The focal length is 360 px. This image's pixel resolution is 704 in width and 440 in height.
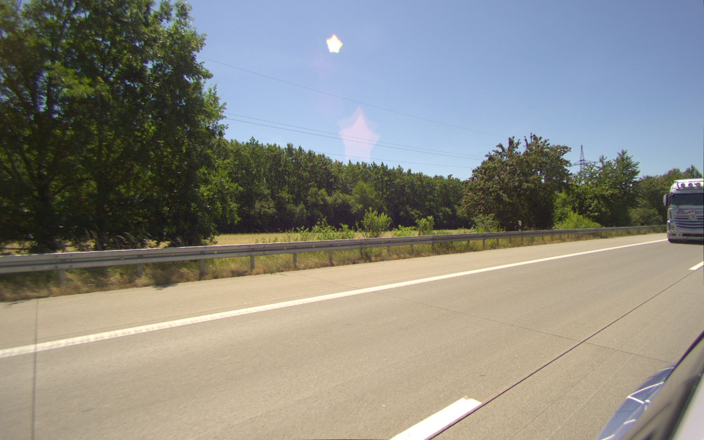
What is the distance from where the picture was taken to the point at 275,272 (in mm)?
9238

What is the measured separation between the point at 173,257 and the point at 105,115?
199 inches

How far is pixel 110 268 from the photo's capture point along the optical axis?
803 centimetres

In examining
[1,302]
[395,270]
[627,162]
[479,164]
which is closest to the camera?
[1,302]

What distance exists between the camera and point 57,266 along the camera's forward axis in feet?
23.1

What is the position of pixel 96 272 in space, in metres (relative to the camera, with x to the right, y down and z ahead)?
(-5.40, 1.18, 7.82)

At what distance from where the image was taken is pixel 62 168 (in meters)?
13.8

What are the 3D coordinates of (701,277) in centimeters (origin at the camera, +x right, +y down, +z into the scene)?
(859, 144, 883)

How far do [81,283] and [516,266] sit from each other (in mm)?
10636

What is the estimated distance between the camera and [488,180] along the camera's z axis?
1201 inches

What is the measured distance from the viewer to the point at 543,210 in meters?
30.2

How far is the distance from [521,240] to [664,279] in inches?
461

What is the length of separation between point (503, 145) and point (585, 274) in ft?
77.1

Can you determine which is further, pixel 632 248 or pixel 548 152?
pixel 548 152

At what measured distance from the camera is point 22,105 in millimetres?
10921

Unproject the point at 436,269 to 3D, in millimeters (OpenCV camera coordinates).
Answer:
(2455, 1411, 9957)

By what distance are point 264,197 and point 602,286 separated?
70480 millimetres

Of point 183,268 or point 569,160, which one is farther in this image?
point 569,160

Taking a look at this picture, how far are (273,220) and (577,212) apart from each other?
53994 millimetres

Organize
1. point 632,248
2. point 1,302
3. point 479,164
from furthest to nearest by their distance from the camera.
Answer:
point 479,164 > point 632,248 > point 1,302

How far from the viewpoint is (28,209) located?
10.6 metres

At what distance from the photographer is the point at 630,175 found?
41839 millimetres

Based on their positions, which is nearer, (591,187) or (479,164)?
(479,164)
